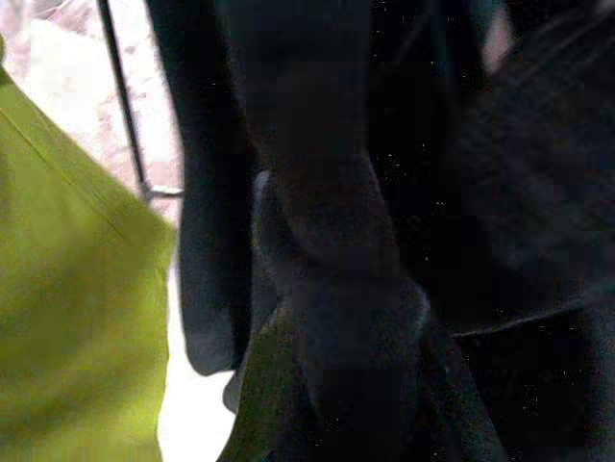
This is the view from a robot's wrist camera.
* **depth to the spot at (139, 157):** 77 cm.
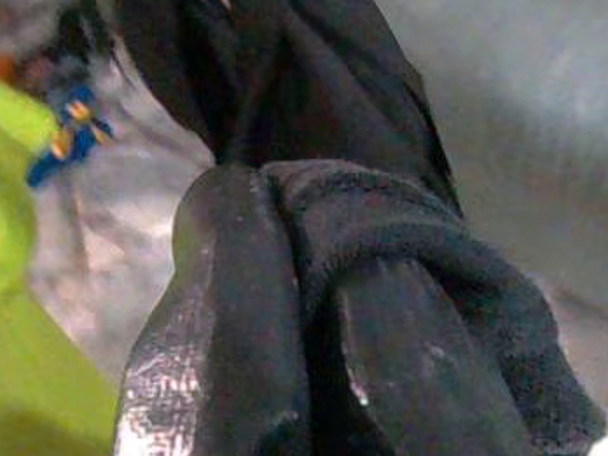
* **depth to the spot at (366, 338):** 6 cm.
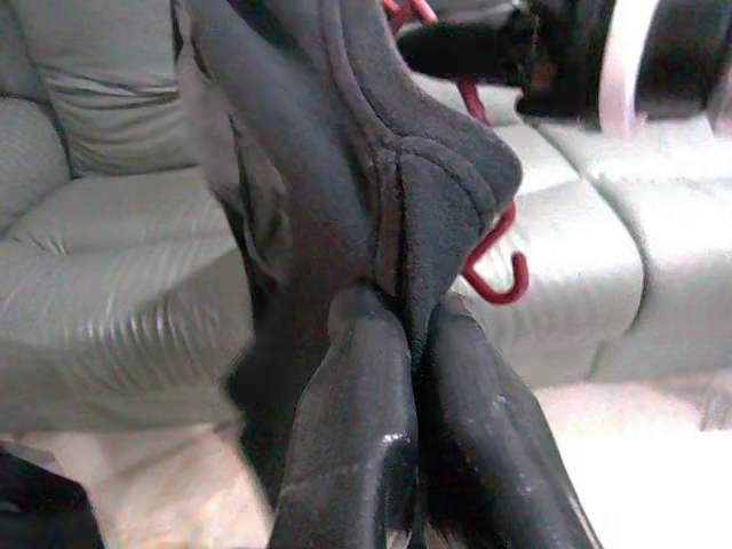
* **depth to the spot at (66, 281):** 68 cm.
